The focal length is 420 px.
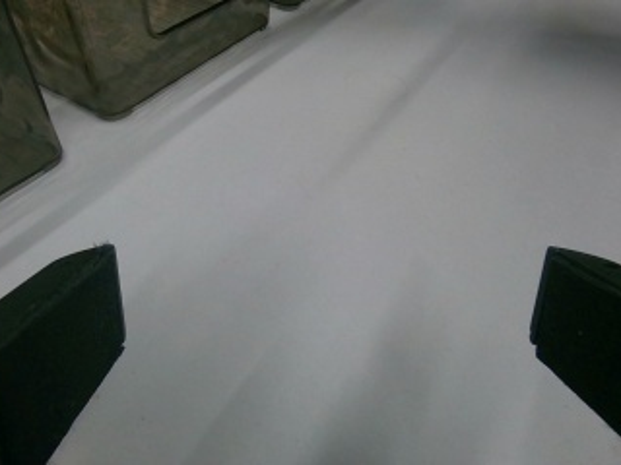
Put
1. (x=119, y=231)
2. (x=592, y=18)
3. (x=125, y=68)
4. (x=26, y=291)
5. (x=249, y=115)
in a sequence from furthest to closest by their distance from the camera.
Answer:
(x=592, y=18)
(x=249, y=115)
(x=125, y=68)
(x=119, y=231)
(x=26, y=291)

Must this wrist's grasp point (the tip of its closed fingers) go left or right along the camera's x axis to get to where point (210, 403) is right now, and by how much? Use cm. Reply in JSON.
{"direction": "left", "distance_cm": 3.6}

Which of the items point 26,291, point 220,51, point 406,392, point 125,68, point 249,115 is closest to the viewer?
point 26,291

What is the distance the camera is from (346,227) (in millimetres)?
187

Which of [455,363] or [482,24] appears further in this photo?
[482,24]

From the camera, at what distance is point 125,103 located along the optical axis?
212 millimetres

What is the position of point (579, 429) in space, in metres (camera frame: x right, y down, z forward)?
(0.089, 0.065, 0.143)

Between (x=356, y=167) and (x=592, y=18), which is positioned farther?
(x=592, y=18)

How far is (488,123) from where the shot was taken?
252 mm

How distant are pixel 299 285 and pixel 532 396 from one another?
90mm

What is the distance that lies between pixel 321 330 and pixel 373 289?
0.03 m

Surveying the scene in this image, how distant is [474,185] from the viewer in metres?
0.21

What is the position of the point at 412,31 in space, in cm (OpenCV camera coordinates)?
(7.6, -15.1, 31.9)

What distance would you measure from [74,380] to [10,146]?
140 millimetres

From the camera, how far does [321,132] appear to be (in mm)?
228

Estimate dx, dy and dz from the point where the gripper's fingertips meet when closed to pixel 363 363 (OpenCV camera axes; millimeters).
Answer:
(15, 38, 34)

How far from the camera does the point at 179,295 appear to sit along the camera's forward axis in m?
0.15

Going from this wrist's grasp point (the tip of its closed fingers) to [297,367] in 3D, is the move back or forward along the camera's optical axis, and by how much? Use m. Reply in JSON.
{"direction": "forward", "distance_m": 0.030}

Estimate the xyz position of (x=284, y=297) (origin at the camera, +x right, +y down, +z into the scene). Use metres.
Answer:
(-0.010, 0.025, 0.161)

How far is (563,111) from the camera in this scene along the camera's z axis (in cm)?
27.0

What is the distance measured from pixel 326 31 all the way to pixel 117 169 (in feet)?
0.62

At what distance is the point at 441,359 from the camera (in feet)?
0.50

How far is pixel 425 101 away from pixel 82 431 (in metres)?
0.24

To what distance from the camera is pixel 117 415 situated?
0.13 meters

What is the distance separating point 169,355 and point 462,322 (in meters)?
0.11

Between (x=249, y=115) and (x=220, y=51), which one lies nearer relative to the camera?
(x=249, y=115)

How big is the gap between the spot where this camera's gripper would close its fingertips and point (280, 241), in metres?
0.07
